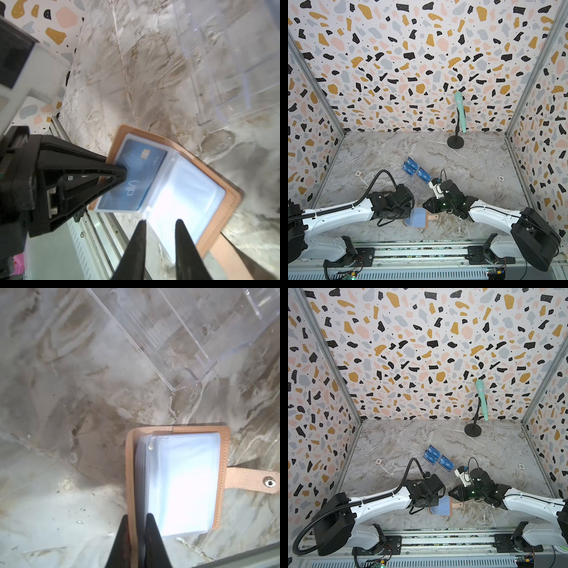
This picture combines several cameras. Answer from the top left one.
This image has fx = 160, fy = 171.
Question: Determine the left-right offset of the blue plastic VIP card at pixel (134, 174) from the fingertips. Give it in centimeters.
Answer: 3.0 centimeters to the left, more or less.

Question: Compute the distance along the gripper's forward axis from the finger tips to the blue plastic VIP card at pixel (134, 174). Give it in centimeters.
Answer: The blue plastic VIP card at pixel (134, 174) is 8.4 centimeters ahead.

